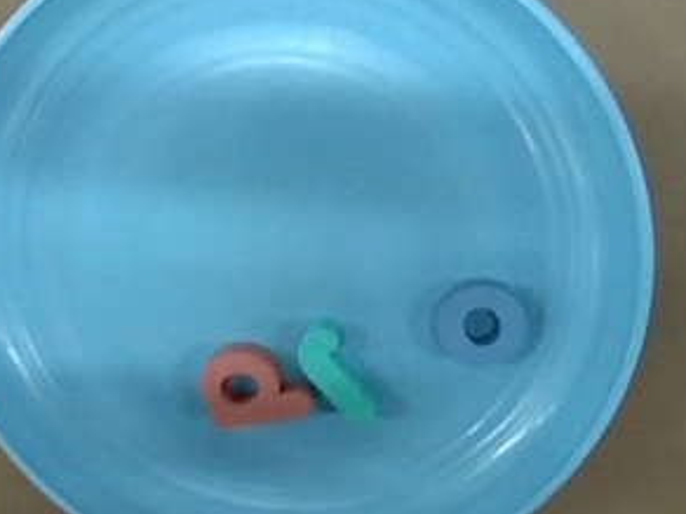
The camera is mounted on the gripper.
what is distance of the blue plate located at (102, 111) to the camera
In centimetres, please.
around 25.5 cm
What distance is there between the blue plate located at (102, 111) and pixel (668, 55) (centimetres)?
around 15.5 cm
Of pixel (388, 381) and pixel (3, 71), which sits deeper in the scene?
pixel (388, 381)
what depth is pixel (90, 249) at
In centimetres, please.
around 26.7 cm
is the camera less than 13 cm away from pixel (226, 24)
no
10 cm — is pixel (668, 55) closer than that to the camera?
no
